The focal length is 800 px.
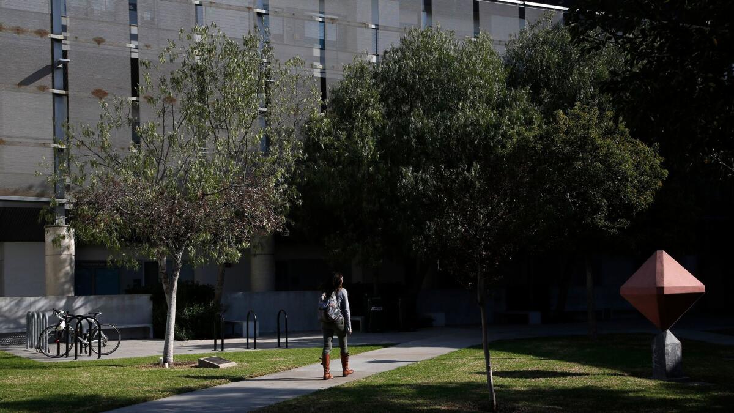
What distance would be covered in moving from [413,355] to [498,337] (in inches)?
250

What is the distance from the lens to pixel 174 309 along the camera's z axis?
16.0 metres

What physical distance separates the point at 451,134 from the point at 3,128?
15510 millimetres

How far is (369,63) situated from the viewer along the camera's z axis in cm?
2636

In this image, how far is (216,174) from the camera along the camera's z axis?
53.8 ft

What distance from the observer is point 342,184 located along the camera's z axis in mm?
23953

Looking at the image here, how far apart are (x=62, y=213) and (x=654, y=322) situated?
859 inches

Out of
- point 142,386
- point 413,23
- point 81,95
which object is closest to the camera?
point 142,386

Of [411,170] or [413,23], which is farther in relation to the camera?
[413,23]

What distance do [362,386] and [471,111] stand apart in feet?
42.5

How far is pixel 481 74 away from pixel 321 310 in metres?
13.7

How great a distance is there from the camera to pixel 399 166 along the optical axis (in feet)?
79.7

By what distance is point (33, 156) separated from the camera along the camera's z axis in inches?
1099

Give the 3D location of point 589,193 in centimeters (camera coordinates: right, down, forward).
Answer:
(523, -32, 1891)

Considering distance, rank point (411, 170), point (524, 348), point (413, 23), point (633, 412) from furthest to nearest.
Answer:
point (413, 23) → point (411, 170) → point (524, 348) → point (633, 412)

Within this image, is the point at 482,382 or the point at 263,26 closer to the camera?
the point at 482,382

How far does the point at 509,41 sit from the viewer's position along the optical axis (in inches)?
1123

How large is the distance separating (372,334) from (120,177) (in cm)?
1055

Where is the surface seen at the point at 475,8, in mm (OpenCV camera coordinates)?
(4694, -8569, 34750)

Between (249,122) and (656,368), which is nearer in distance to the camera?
(656,368)

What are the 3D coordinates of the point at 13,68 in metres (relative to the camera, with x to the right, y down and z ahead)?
(-12.09, -4.70, 27.45)

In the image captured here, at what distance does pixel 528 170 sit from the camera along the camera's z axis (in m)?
10.9

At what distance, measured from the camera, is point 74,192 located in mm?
17453
